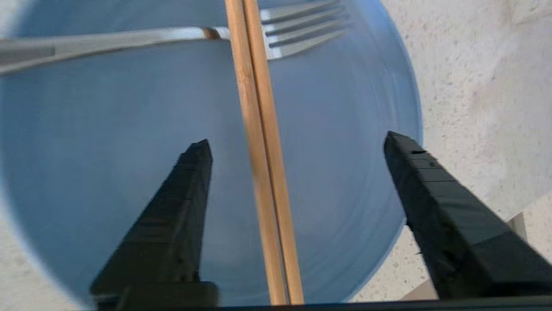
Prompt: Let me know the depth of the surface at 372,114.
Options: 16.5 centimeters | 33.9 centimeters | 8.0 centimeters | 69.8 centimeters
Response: 16.5 centimeters

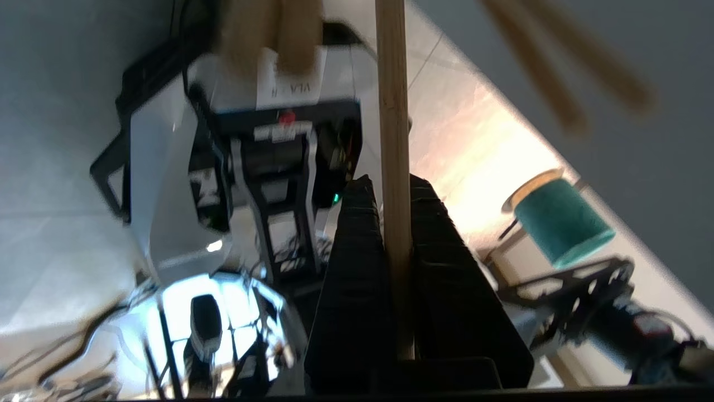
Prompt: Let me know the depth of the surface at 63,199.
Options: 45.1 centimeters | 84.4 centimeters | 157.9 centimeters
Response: 84.4 centimeters

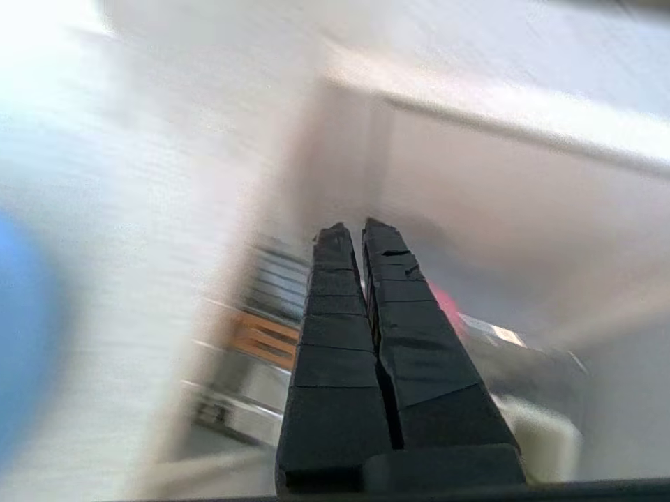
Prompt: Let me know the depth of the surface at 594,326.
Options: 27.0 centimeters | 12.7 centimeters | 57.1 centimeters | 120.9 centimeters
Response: 57.1 centimeters

